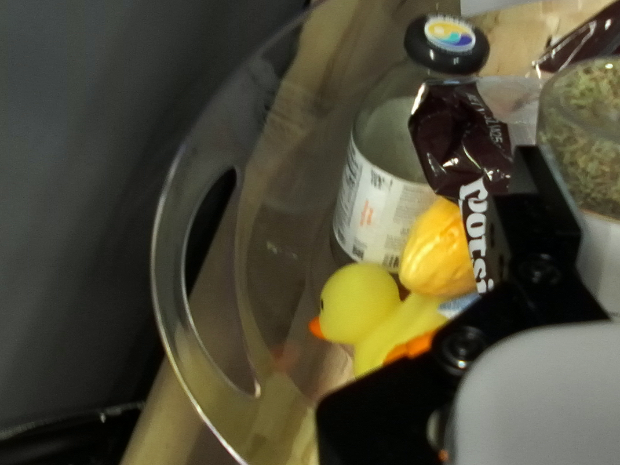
Q1. Would a 20 mm slot accommodate the black cap widthwise?
A1. No

Q2. distance from camera to the black cap? (in mm) No need to be exact. Digits only.
A2. 290

